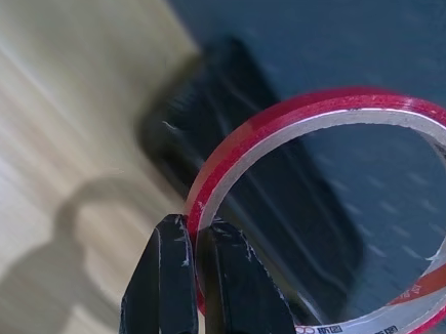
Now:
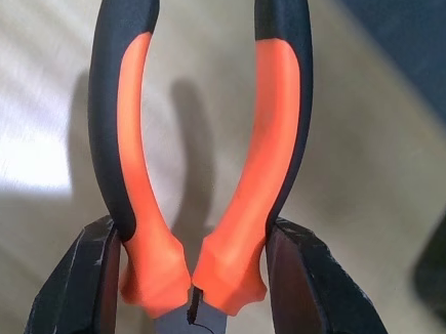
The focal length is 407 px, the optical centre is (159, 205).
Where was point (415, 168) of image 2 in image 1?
[156, 33]
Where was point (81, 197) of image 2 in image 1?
out of view
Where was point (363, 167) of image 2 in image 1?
[104, 15]
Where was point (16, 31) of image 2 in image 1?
out of view
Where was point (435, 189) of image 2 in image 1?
[173, 56]
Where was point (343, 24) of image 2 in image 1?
out of view
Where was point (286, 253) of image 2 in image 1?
on the gripper
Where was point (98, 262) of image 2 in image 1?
on the gripper
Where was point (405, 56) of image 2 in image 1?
out of view
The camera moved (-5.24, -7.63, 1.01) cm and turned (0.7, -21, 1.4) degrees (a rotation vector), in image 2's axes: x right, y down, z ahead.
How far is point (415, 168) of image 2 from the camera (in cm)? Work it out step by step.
Match in image 1: (156, 33)
Lens distortion: small
Without the rotation = (156, 33) rotated by (-0.7, 21, -1.4) degrees = (307, 26)
Disparity in y = 26 - 168 = -142 px
Pixels from centre = 26 - 205 = -179 px
Depth = (focal length * move down - pixels from centre * move ahead) / disparity = (407 * (-7.63) - (-179) * 1.01) / (-142) = (-3105.41 - (-180.79)) / (-142) = -2924.62 / (-142) = 20.6 cm
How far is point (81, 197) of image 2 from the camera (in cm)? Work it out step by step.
Match in image 1: out of view, so can't triangulate
Estimated depth ~ 15.4 cm
